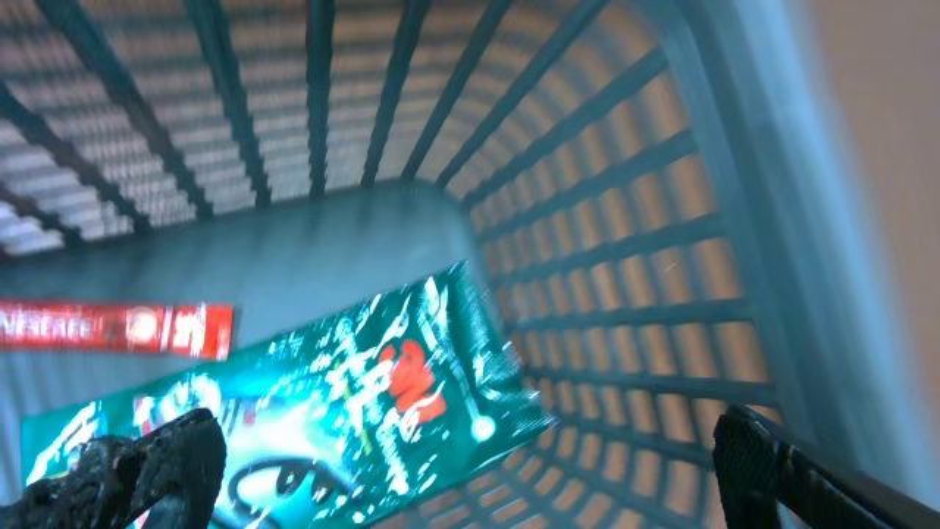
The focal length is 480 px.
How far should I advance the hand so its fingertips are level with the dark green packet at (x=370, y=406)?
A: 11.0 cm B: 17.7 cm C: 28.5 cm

B

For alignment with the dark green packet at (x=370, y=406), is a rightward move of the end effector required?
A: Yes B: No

B

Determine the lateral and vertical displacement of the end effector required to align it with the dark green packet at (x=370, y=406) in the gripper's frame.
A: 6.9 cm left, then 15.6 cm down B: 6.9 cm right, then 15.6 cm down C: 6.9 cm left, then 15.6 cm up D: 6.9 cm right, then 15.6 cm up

A

